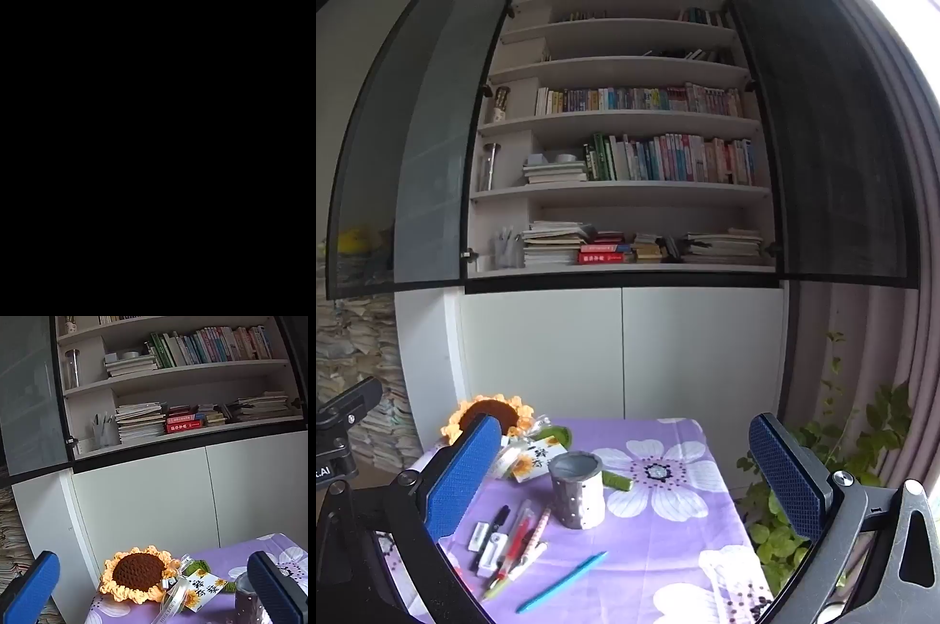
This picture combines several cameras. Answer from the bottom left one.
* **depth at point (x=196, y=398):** 1.12 m
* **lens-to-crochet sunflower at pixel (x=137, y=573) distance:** 0.48 m
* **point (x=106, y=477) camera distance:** 0.83 m
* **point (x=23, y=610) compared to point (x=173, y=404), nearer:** Point (x=23, y=610)
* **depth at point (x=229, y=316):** 0.83 m
